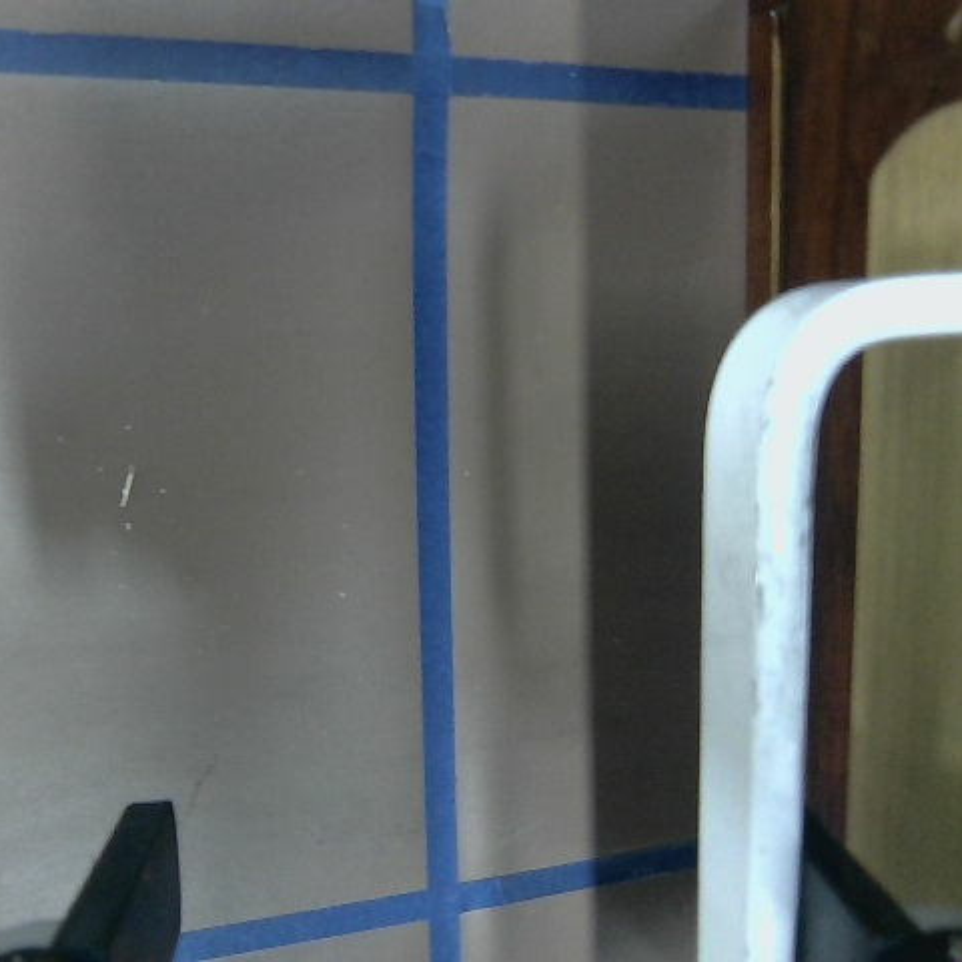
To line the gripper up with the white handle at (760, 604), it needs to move 45 mm to the right.
